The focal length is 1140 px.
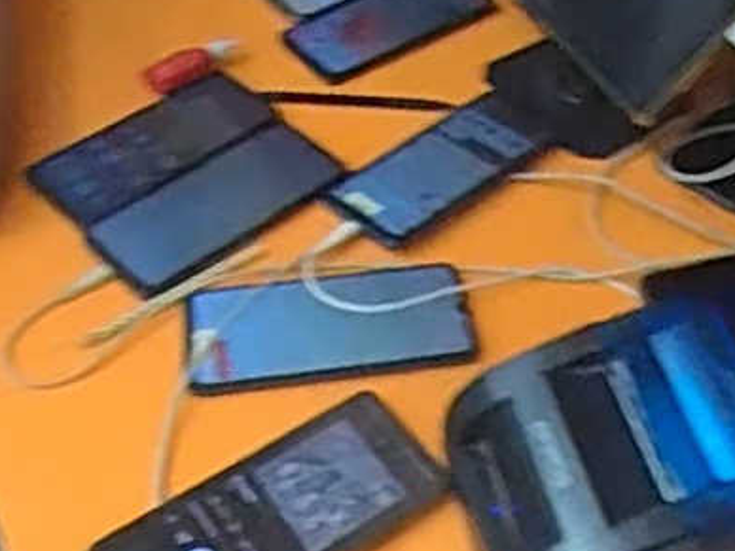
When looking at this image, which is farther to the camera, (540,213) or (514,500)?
(540,213)

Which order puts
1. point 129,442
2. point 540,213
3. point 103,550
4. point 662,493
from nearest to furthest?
1. point 662,493
2. point 103,550
3. point 129,442
4. point 540,213

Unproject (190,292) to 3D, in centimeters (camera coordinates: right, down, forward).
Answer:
(-10.4, 0.9, 68.8)

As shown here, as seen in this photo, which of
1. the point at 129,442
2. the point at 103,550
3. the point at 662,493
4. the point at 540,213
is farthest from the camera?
the point at 540,213

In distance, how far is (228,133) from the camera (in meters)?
0.784

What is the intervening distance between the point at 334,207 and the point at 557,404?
24.3cm

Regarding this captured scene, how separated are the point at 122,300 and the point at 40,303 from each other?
1.82 inches

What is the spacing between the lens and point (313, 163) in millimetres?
769

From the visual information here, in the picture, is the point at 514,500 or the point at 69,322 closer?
the point at 514,500

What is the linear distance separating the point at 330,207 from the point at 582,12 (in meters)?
0.247

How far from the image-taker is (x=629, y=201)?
29.27 inches

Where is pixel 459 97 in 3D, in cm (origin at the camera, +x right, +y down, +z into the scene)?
(6.6, -12.8, 81.3)

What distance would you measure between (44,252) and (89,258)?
0.093ft

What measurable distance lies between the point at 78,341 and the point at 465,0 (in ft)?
1.367

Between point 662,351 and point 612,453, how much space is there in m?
0.058

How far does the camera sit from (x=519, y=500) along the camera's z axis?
0.533m

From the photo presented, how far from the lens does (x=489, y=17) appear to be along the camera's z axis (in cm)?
88.1

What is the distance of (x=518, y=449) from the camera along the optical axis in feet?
1.780

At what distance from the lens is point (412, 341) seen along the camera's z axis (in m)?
0.658

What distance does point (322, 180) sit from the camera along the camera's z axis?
75.6 cm

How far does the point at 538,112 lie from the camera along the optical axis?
0.798 meters

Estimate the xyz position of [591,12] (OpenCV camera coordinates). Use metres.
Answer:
(0.164, -0.192, 0.816)

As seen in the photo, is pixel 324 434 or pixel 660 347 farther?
pixel 324 434
